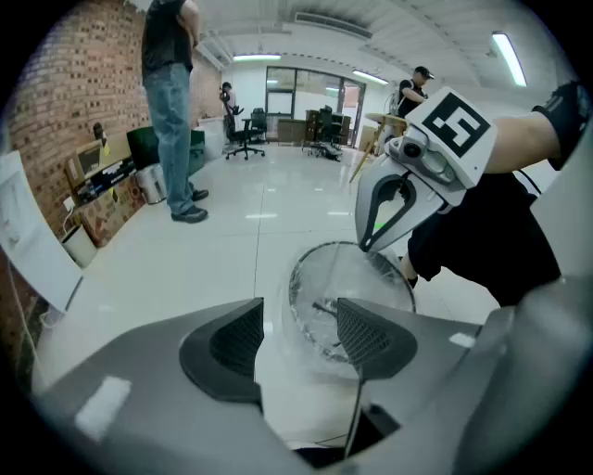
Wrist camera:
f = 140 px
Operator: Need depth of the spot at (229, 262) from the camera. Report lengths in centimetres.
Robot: 56.5 centimetres or so.
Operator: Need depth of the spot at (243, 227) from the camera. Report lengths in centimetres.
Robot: 74.7 centimetres or so.
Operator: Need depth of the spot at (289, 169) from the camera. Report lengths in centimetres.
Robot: 168.0 centimetres or so.
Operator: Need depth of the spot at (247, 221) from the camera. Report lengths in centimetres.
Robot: 79.4 centimetres or so.
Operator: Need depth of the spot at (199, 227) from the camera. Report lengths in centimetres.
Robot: 71.9 centimetres or so.
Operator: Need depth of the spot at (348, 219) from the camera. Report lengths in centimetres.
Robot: 89.6 centimetres or so.
